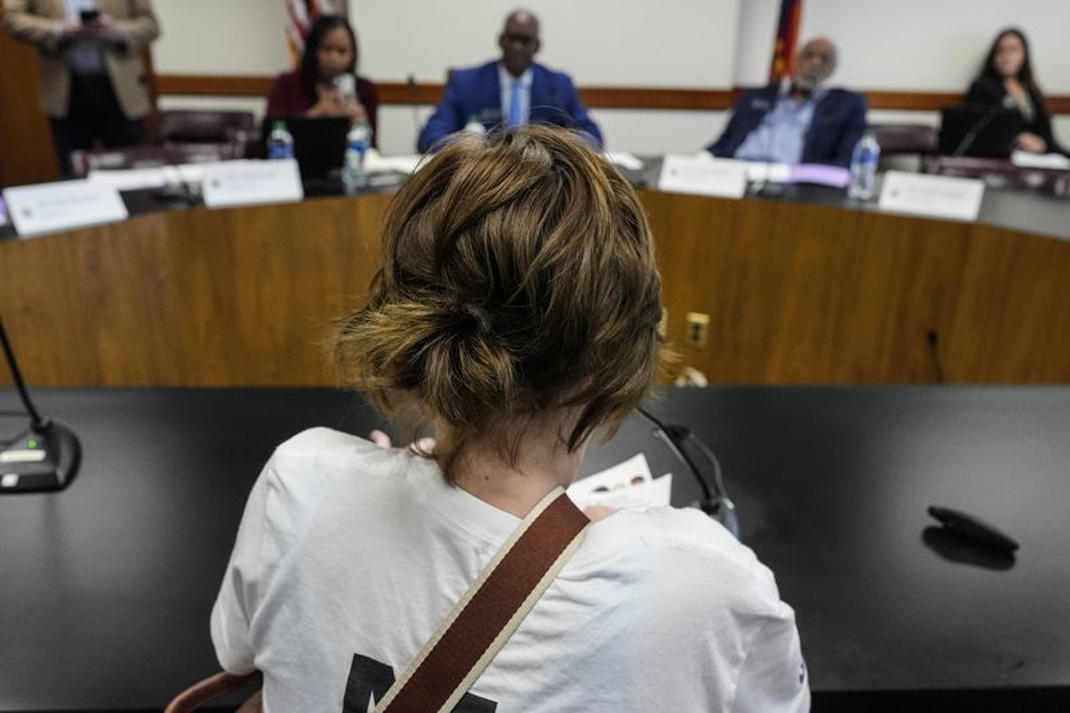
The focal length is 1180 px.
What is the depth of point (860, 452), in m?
2.065
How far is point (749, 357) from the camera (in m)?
3.569
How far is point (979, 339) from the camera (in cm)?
325.4
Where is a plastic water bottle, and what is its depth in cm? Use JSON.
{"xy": [864, 167], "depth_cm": 355.0}
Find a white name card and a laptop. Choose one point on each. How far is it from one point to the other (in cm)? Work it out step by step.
White name card: pixel (931, 195), depth: about 326.2 cm
Laptop: pixel (314, 146), depth: about 347.5 cm
Gap across the image: about 175.1 cm
Depth gap = 347.5 - 326.2 = 21.3 cm
Distance = sqrt(gap across the image^2 + depth gap^2) = sqrt(175.1^2 + 21.3^2) = 176.4 cm
